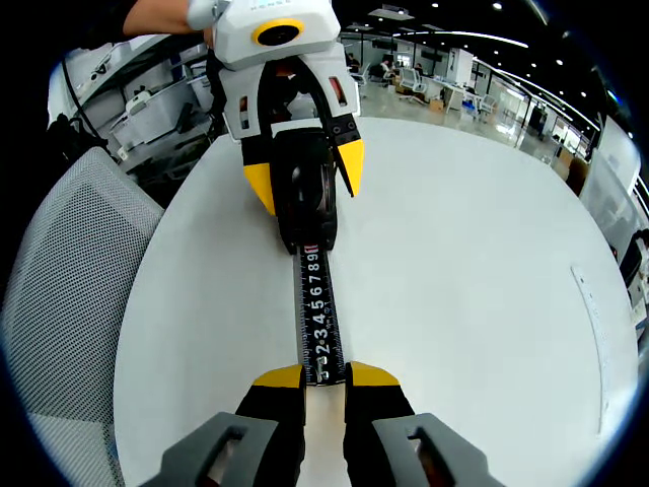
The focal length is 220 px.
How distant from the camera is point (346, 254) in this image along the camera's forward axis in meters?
0.178

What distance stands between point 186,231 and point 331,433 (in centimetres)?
23.7

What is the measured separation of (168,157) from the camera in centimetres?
100.1

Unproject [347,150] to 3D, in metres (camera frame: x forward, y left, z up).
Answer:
(0.147, -0.016, 0.081)

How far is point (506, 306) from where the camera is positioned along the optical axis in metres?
0.138

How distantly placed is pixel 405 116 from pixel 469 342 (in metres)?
3.480

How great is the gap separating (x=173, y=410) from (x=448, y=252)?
10.55 inches

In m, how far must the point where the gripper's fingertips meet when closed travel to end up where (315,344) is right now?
0.019

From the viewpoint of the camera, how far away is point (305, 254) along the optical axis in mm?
162

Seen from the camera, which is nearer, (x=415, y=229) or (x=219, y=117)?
(x=415, y=229)

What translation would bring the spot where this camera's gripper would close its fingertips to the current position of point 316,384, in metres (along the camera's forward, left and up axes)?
(-0.023, 0.009, -0.006)

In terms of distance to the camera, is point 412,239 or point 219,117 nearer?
point 412,239

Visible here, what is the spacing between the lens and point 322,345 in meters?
0.115

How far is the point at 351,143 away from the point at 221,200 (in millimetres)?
170

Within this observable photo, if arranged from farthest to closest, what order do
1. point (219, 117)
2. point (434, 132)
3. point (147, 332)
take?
1. point (219, 117)
2. point (434, 132)
3. point (147, 332)

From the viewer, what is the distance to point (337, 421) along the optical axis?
0.341ft

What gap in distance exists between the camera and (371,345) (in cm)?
13.3

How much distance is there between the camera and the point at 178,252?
188 mm

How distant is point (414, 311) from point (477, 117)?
16.839ft

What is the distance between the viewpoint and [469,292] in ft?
0.493

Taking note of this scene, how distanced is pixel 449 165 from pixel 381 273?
23.6 cm

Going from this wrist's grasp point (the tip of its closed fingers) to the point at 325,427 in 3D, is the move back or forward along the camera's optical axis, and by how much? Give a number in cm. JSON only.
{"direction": "back", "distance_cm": 2.4}

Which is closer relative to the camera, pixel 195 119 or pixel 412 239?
pixel 412 239

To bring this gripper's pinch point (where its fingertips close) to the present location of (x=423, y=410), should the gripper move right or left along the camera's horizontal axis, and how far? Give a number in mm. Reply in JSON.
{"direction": "right", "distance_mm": 59}

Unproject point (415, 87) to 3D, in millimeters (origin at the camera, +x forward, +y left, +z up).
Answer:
(3018, -1795, 3443)

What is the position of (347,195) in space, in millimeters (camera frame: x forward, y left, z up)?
(222, -23, 68)

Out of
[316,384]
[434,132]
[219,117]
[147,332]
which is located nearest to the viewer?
[316,384]
